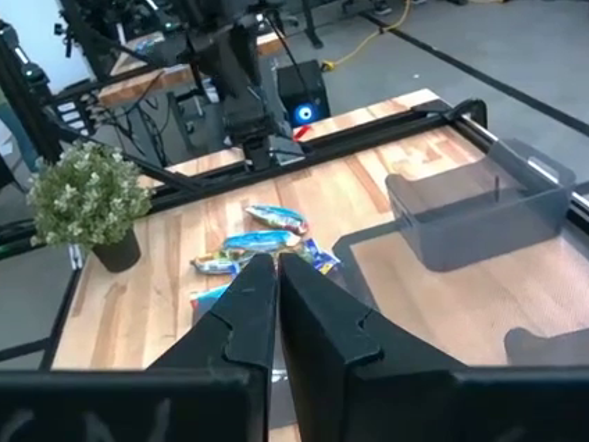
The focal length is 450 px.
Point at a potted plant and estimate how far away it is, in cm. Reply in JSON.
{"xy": [86, 198], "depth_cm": 65.0}
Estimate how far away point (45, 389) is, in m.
0.04
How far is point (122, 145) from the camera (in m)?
2.04
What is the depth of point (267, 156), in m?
0.88
